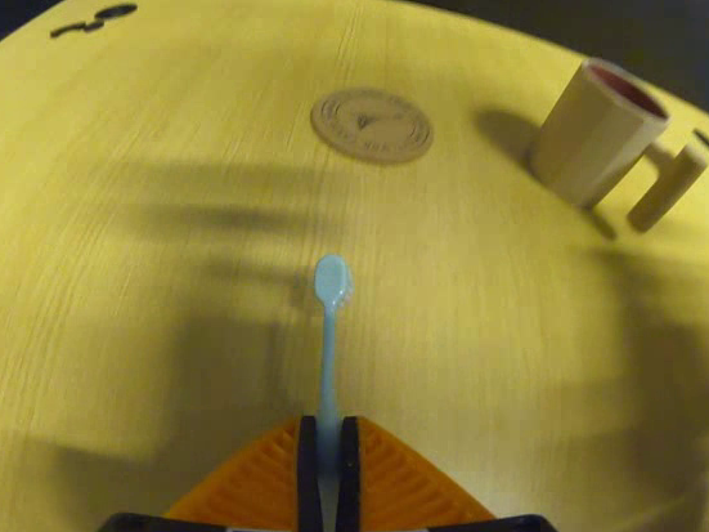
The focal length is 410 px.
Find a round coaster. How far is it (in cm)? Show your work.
Pixel: (371, 123)
Opposite edges: (311, 112), (431, 136)
Apparent size = √((431 - 311)² + (136 - 112)²) = 122 px
Physical size ≈ 9.0 cm
Distance = focal length × physical size / apparent size = 410 × 9.0 / 122 = 30.2 cm
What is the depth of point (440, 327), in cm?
19.8
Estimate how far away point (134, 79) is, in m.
0.292
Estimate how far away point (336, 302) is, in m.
0.169
